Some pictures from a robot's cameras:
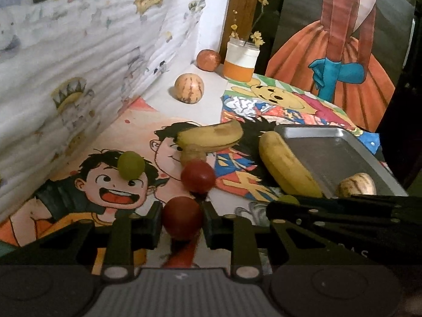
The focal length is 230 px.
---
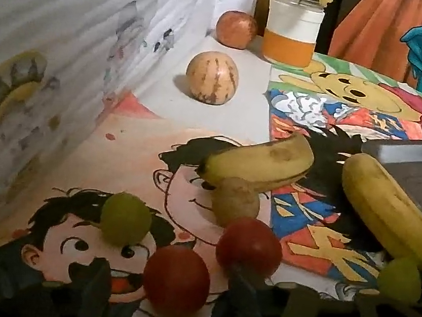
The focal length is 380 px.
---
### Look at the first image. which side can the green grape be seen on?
left

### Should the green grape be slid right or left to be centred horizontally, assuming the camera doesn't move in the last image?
right

